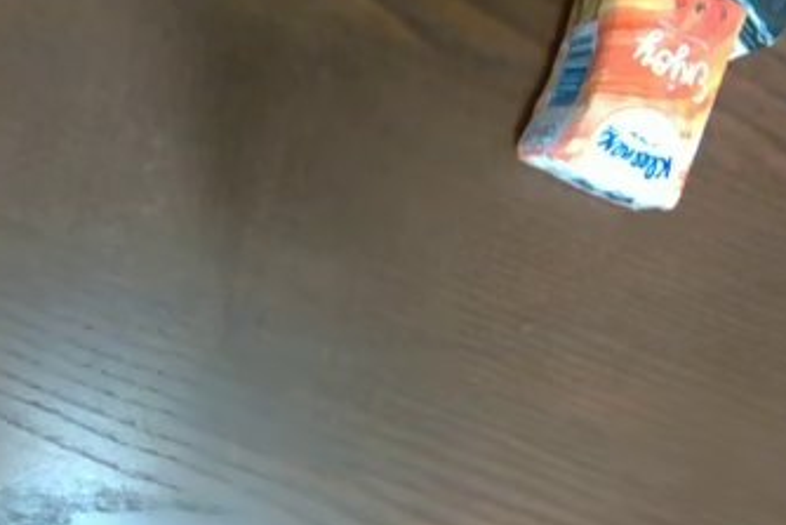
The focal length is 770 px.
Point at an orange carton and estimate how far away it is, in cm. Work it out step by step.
Location: (615, 133)
Edges: (560, 50), (709, 107)
Span in pixels = sqrt((709 - 560)^2 + (107 - 50)^2) = 160 px
True span: about 5.3 cm
Distance = focal length * true span / span in pixels = 770 * 5.3 / 160 = 25.5 cm
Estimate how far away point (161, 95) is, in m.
0.26
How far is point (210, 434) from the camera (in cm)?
27.8
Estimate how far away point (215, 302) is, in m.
0.27
